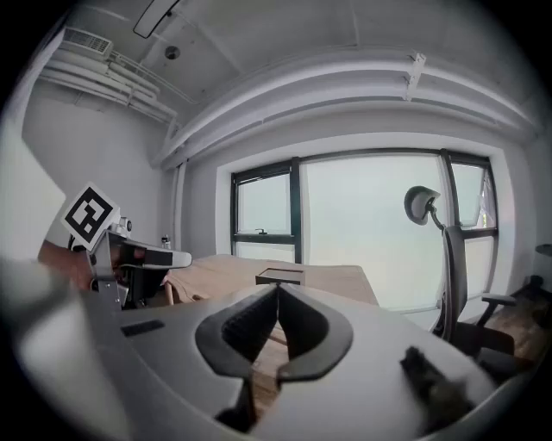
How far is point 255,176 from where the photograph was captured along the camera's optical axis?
63.70 inches

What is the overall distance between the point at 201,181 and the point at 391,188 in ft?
7.612

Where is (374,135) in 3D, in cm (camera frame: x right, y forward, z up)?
(81.7, 83.9, 71.5)

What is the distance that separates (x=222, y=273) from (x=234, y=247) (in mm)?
936

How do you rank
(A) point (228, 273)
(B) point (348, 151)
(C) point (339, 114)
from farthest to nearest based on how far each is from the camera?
(B) point (348, 151)
(C) point (339, 114)
(A) point (228, 273)

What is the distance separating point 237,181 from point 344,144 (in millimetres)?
1390

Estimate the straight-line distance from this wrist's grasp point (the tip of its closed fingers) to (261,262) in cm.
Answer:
103.6

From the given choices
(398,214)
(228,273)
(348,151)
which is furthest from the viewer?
(348,151)

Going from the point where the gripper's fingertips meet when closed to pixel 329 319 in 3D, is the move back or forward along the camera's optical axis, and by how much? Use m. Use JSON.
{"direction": "back", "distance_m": 0.050}

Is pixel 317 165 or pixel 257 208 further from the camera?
pixel 257 208

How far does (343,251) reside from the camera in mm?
1224

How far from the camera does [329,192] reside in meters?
1.302

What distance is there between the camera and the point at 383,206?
1069 millimetres

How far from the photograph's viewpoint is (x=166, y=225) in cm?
171.7

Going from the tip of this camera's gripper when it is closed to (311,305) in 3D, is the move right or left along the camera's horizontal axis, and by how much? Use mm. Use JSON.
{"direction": "right", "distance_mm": 28}

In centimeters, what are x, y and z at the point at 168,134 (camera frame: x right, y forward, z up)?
(-175.7, 149.2, 136.5)

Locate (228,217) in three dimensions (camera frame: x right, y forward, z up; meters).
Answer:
(-0.665, 1.691, 0.031)

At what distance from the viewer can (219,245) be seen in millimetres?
1525

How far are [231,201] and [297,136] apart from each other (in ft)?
3.860

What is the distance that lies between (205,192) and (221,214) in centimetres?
39.8

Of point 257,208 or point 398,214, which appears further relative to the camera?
point 257,208

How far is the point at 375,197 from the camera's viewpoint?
1102 mm

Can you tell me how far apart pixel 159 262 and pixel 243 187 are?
5.654ft

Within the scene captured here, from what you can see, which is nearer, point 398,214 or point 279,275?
point 279,275

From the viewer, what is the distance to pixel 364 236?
3.748 ft

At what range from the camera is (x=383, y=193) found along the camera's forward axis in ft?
3.505

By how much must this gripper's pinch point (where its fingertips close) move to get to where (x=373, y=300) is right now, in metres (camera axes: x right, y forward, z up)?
(0.392, 0.298, -0.272)
